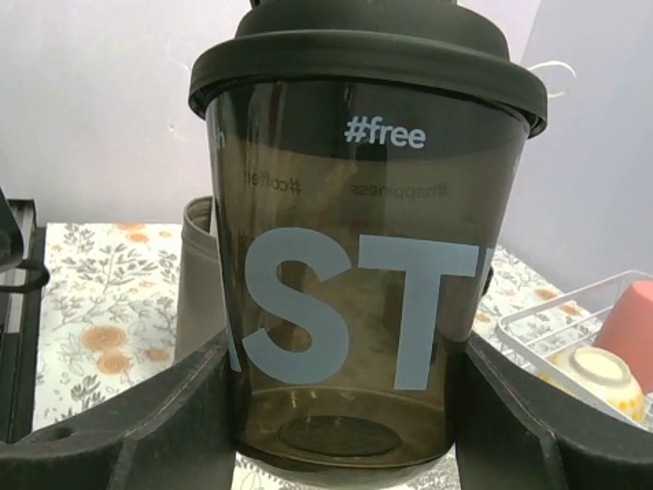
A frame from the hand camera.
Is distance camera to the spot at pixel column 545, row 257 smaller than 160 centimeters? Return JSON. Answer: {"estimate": true}
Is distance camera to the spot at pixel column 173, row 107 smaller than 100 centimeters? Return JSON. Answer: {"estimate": true}
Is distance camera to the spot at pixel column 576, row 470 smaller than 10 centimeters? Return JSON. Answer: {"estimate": true}
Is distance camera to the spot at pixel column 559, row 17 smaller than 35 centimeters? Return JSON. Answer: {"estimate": false}
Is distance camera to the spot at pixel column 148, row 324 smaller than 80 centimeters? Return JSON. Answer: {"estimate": true}
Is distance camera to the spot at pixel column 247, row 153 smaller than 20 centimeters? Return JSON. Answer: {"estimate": true}
